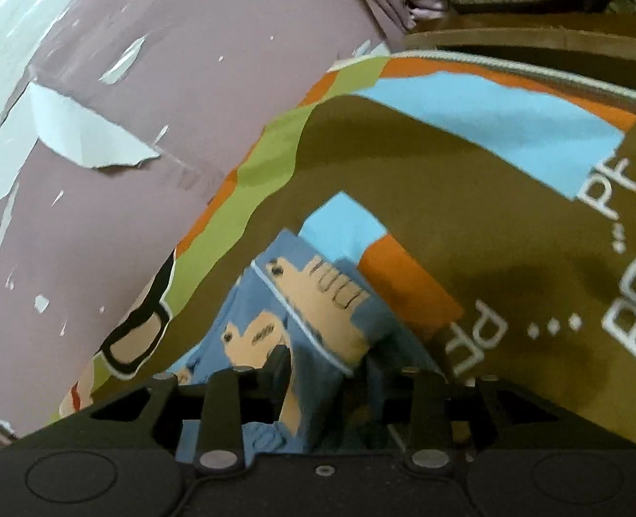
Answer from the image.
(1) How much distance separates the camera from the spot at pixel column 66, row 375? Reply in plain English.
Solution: 45.2 centimeters or so.
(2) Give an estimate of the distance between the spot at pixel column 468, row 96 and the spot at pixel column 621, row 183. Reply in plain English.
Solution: Best guess: 10.1 centimeters.
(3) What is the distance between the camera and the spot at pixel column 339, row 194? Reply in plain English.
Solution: The camera is 24.3 centimeters from the spot at pixel column 339, row 194.
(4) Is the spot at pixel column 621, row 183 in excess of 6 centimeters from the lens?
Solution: Yes.
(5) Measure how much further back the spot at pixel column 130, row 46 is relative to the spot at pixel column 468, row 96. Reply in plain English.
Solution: That's about 13.4 centimeters.
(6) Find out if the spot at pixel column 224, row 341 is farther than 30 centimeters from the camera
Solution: No.
